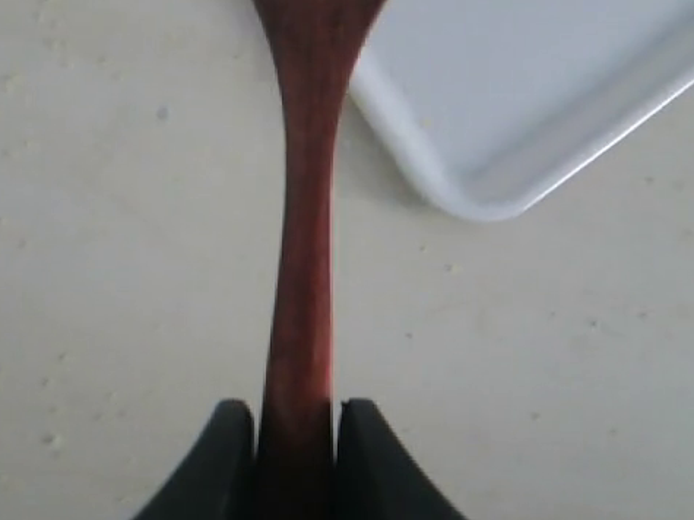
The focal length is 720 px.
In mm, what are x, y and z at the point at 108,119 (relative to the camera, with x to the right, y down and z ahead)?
(-82, -49, 244)

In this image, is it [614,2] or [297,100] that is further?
[614,2]

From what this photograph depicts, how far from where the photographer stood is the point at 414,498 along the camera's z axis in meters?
0.086

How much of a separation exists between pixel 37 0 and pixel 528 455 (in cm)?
23.8

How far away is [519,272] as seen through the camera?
0.915 feet

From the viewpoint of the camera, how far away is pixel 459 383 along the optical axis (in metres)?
0.269

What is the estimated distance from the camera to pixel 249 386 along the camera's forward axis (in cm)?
24.8

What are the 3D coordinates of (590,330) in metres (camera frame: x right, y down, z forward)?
(0.093, 0.027, 0.285)

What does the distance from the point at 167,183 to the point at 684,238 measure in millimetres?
204

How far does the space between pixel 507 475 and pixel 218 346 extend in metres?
0.117

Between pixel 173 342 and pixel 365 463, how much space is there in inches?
6.35

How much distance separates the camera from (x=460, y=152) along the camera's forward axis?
276 millimetres

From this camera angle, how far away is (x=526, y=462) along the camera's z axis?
27.3 cm

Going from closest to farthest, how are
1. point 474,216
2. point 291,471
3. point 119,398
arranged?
point 291,471
point 119,398
point 474,216

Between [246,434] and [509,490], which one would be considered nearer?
[246,434]

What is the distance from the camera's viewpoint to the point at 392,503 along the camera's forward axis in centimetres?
8.5

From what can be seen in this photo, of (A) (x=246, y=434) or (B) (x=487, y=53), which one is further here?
(B) (x=487, y=53)

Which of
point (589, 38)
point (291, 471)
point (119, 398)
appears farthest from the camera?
point (589, 38)

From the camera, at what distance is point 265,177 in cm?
25.6

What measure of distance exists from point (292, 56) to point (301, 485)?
66mm

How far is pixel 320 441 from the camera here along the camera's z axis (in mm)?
100

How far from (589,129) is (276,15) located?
19.9 centimetres

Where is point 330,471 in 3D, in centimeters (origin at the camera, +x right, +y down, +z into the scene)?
(-0.2, 3.0, 10.1)
